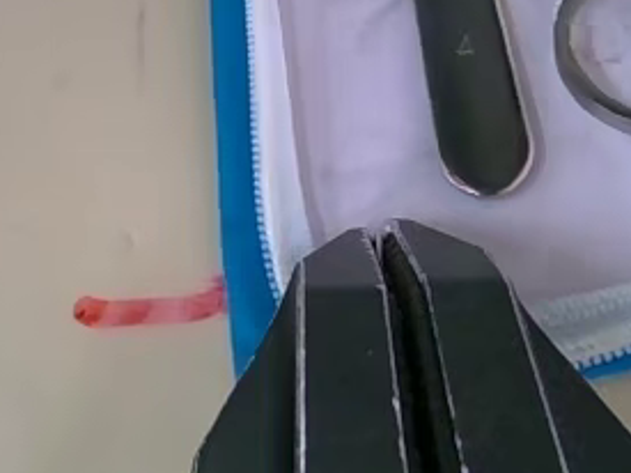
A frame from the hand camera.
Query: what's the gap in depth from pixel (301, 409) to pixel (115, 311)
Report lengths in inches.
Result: In this image, pixel (115, 311) is behind pixel (301, 409) by roughly 2 inches.
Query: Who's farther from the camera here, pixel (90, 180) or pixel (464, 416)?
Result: Checking pixel (90, 180) against pixel (464, 416), the farther from the camera turns out to be pixel (90, 180).
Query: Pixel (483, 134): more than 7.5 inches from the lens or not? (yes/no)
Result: no
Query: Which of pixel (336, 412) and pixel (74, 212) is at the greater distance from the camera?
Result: Of pixel (336, 412) and pixel (74, 212), the one sitting further away is pixel (74, 212).
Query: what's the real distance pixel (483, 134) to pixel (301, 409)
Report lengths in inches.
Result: Pixel (483, 134) and pixel (301, 409) sit about 2 inches from each other.
